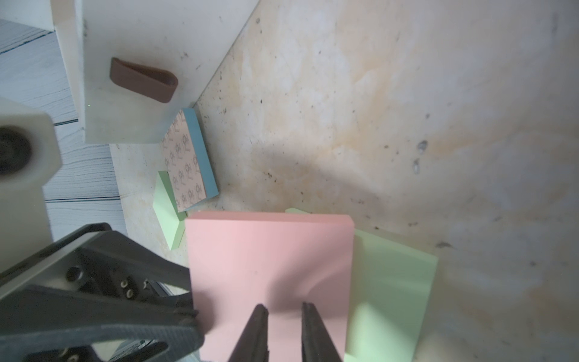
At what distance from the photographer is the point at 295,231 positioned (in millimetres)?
86

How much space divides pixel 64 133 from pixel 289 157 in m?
0.693

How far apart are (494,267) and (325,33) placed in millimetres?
108

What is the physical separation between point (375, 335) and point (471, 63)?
11.2 cm

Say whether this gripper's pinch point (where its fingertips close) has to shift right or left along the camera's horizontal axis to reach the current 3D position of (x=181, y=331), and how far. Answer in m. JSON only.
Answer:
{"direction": "left", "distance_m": 0.047}

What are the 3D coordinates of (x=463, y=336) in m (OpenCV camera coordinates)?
(0.068, 0.052, 0.077)

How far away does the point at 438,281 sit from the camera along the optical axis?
0.260ft

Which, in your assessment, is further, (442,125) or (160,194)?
(160,194)

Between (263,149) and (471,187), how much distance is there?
0.106 m

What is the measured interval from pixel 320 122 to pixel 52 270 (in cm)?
14.5

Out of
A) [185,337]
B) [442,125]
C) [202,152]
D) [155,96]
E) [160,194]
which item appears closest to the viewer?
[442,125]

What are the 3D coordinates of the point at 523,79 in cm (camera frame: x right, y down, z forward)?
(6.7, -2.9, 5.7)

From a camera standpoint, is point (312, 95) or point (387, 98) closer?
point (387, 98)

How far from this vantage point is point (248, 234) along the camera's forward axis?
3.50 inches

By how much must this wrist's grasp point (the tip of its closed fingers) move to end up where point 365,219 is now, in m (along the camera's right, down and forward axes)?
(0.037, -0.038, 0.001)

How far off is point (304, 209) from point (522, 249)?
85 mm

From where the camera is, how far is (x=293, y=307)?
0.092 metres

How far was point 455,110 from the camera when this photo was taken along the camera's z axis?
0.067m

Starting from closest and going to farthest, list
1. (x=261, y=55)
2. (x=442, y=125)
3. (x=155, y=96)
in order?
(x=442, y=125)
(x=261, y=55)
(x=155, y=96)

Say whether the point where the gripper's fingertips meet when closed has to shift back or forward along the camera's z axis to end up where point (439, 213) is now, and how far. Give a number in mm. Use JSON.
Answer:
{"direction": "back", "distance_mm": 20}

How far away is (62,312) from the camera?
0.262 feet

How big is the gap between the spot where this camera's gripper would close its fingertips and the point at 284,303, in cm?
0.4

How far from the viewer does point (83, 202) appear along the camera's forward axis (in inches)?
21.49

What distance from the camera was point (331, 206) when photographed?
0.352 feet

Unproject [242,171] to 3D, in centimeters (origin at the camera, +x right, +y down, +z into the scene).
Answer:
(-3.4, -1.3, 15.7)

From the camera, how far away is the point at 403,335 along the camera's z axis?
92mm
